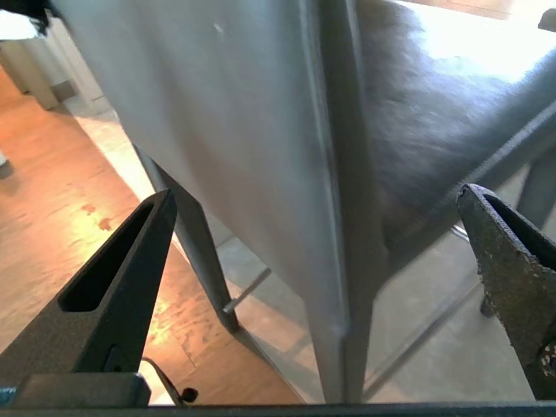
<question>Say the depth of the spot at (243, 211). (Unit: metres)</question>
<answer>The camera is 0.249 m from the spot at (243, 211).</answer>
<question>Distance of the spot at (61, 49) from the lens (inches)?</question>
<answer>The depth is 58.2 in.</answer>
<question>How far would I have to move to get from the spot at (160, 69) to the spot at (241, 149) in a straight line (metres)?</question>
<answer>About 0.073 m.</answer>
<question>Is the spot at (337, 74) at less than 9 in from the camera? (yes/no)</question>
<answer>yes</answer>
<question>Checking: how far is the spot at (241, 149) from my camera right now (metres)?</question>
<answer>About 0.187 m from the camera.</answer>
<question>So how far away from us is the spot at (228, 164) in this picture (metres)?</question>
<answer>Depth: 0.217 m.</answer>
